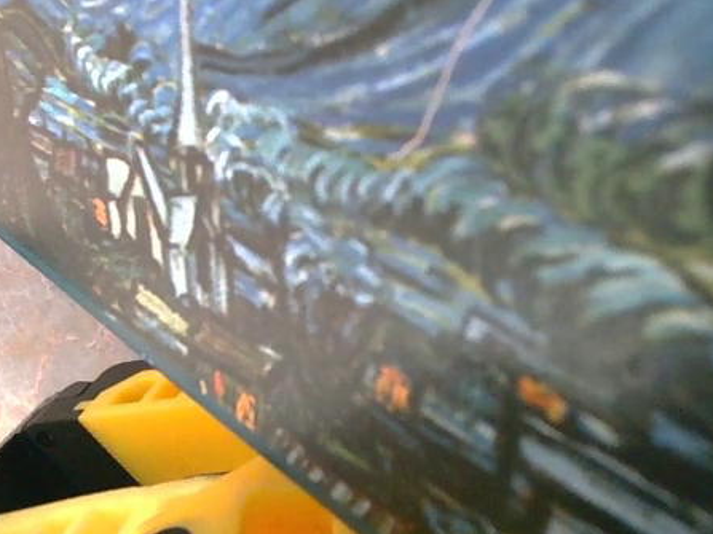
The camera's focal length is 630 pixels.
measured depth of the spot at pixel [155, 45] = 2.4 inches
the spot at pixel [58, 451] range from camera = 6.4 inches
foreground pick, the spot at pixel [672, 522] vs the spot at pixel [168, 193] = the spot at pixel [672, 522]
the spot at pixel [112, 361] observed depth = 10.6 inches
